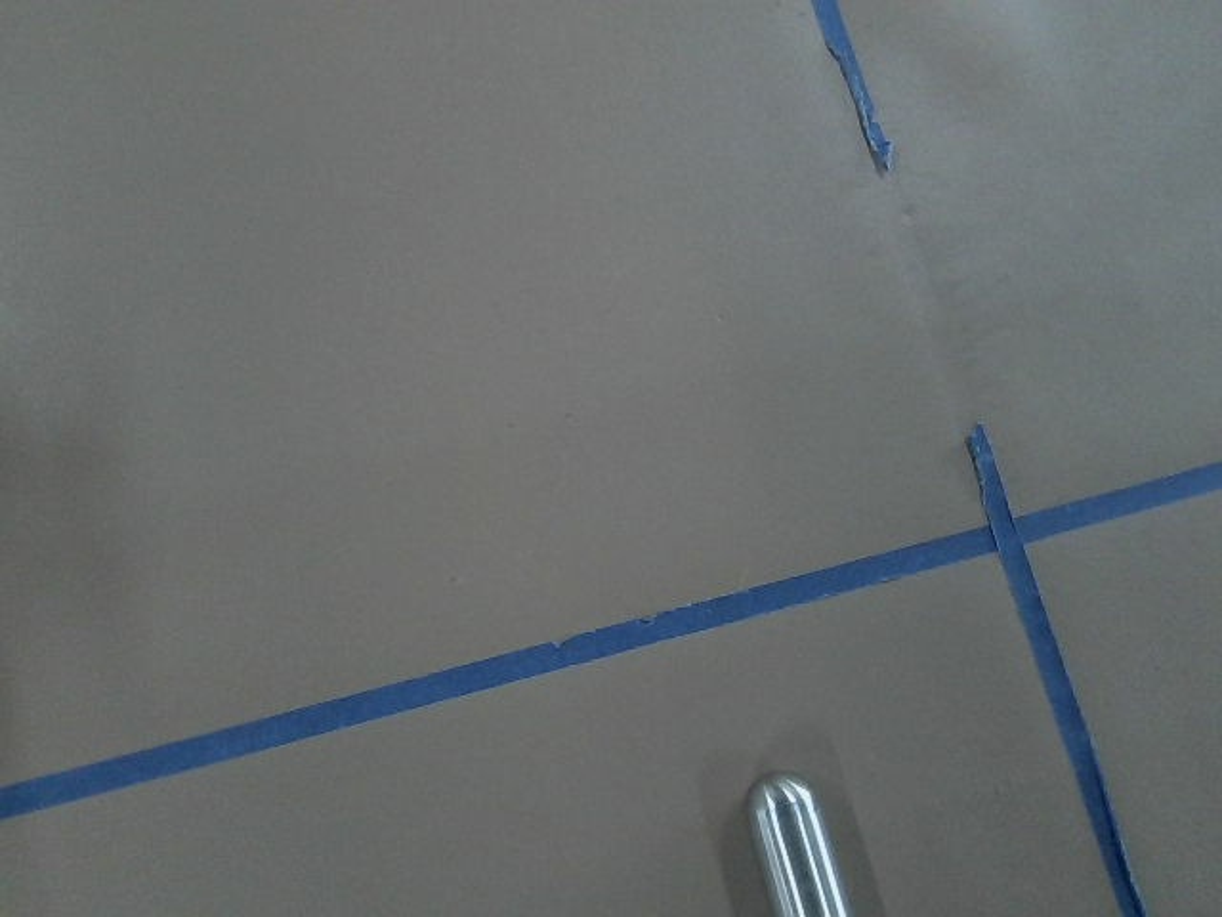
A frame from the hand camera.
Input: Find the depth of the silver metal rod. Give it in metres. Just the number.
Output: 0.293
